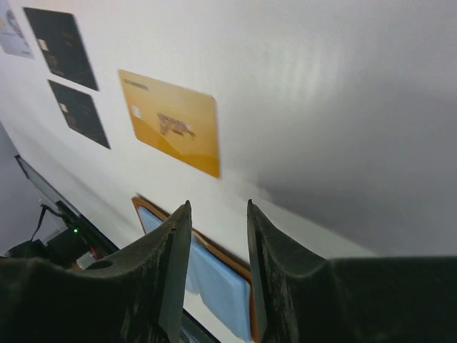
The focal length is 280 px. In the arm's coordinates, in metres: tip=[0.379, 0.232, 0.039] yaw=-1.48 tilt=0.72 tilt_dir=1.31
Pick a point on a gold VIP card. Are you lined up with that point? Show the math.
Gold VIP card: at (173, 117)
Spot straight below the gripper: (244, 188)
Error right in the picture: about -0.054 m
Error up in the picture: about 0.030 m
Picture right, in the arm's axes = (cos(yaw), sin(yaw)) = (cos(-1.48), sin(-1.48)) = (0.091, -0.996)
Picture up, in the arm's axes = (-sin(yaw), cos(yaw)) = (0.996, 0.091)
Move = error right * picture right + error up * picture up = -0.054 * (0.091, -0.996) + 0.030 * (0.996, 0.091) = (0.025, 0.057) m
New position = tip + move = (0.379, 0.232) + (0.025, 0.057) = (0.404, 0.289) m
Length of the move = sqrt(0.025^2 + 0.057^2) = 0.062 m
Lined up (within 0.02 m)? 0.062 >= 0.02, so no
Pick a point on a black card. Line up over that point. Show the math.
Black card: at (54, 28)
Spot straight below the gripper: (244, 188)
Error right in the picture: about -0.179 m
Error up in the picture: about 0.068 m
Picture right, in the arm's axes = (cos(yaw), sin(yaw)) = (cos(-1.48), sin(-1.48)) = (0.091, -0.996)
Picture up, in the arm's axes = (-sin(yaw), cos(yaw)) = (0.996, 0.091)
Move = error right * picture right + error up * picture up = -0.179 * (0.091, -0.996) + 0.068 * (0.996, 0.091) = (0.051, 0.184) m
New position = tip + move = (0.379, 0.232) + (0.051, 0.184) = (0.430, 0.416) m
Length of the move = sqrt(0.051^2 + 0.184^2) = 0.191 m
Lined up before moving (within 0.02 m)? 0.191 >= 0.02, so no
